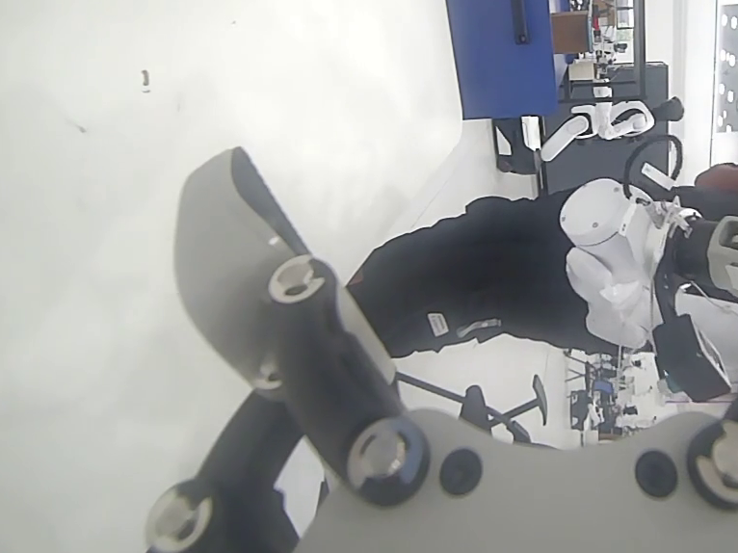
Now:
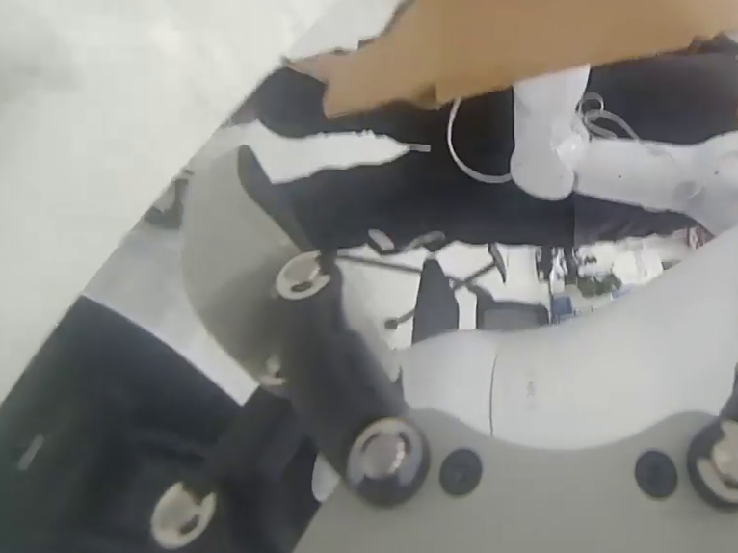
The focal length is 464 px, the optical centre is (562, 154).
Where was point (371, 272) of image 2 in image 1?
[423, 393]
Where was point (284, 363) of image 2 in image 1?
on the gripper
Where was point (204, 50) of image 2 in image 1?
[377, 190]
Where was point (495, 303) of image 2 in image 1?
[537, 445]
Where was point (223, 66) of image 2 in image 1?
[385, 202]
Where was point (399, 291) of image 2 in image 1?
hidden
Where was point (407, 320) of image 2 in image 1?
hidden
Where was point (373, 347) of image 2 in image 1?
on the gripper
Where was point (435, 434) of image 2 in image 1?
on the gripper
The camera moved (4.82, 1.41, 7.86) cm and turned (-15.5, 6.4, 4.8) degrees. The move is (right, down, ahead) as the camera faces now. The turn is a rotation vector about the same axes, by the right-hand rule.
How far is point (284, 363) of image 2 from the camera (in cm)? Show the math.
Match in image 1: it moves with the camera, so can't triangulate
Depth by eye ≈ 6.6 cm
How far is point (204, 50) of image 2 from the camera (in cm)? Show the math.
Match in image 1: (377, 190)
Lens distortion: too large to triangulate
Depth by eye ≈ 35.7 cm
